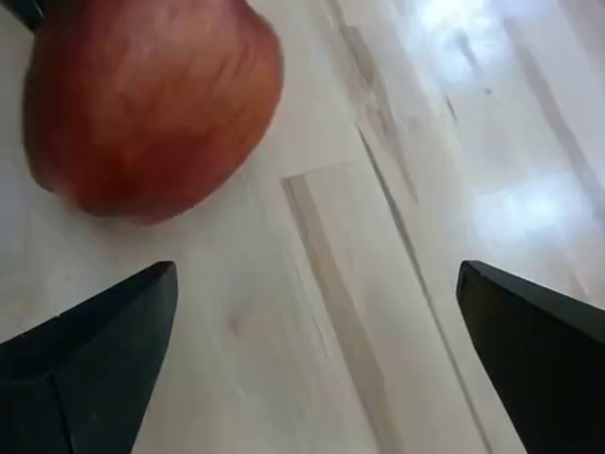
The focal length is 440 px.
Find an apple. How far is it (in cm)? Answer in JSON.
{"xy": [150, 100], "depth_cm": 10.1}
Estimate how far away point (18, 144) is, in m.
0.14
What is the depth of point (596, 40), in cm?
27.2
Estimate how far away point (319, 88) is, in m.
0.19
